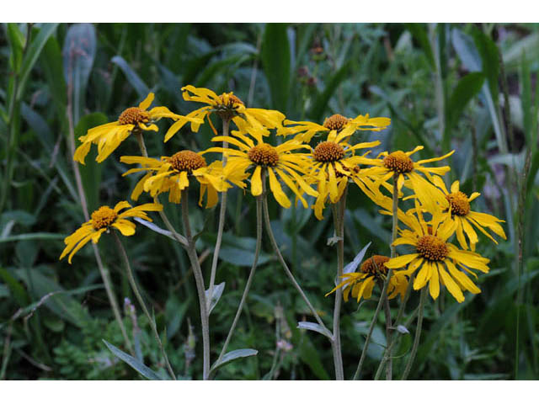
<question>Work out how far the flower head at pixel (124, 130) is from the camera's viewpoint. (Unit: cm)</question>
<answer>45.5 centimetres</answer>
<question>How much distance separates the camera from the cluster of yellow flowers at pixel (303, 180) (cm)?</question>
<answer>44.5 centimetres</answer>
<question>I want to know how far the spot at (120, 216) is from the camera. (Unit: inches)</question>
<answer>18.5 inches</answer>
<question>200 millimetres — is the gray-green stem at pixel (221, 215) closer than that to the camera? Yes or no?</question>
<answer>no</answer>
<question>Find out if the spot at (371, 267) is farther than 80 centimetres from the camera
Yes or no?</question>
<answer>no</answer>
